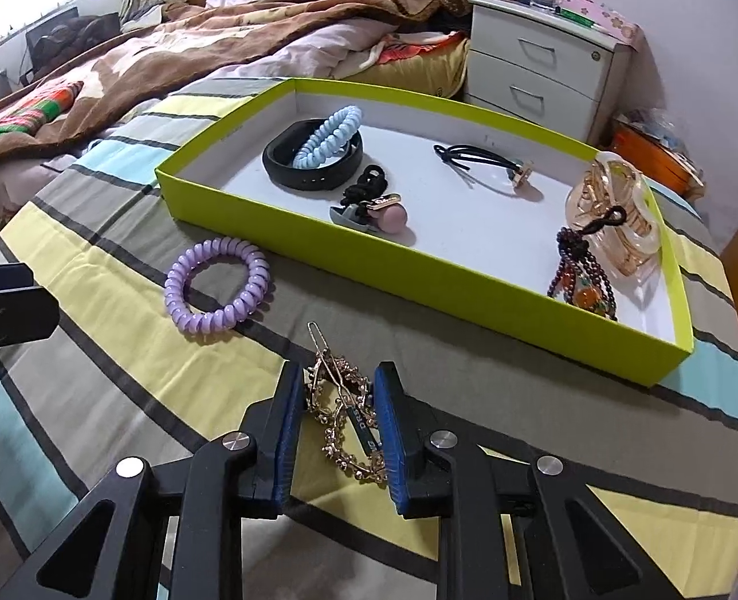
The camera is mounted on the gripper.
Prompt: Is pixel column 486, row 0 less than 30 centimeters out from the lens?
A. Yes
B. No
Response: B.

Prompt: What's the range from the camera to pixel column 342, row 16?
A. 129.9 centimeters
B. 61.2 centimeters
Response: B.

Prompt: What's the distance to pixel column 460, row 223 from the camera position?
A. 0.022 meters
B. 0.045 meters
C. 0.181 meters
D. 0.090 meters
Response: C.

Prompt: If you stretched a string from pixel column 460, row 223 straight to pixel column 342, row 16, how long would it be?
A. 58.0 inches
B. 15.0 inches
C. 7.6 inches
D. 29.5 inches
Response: D.

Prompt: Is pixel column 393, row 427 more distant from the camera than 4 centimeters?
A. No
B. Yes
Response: B.

